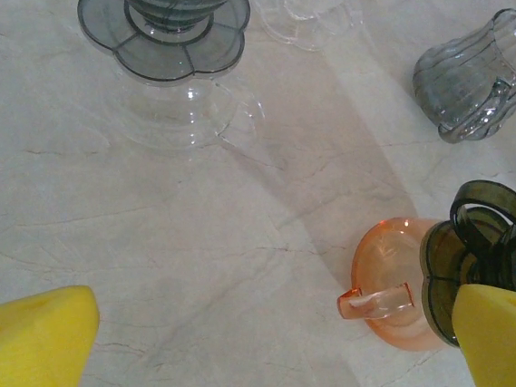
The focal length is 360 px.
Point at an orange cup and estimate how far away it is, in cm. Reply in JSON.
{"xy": [395, 292], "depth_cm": 22.3}
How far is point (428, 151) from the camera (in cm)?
35.5
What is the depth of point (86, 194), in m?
0.255
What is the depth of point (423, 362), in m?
0.285
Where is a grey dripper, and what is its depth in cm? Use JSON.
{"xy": [169, 6], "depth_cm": 15.6}
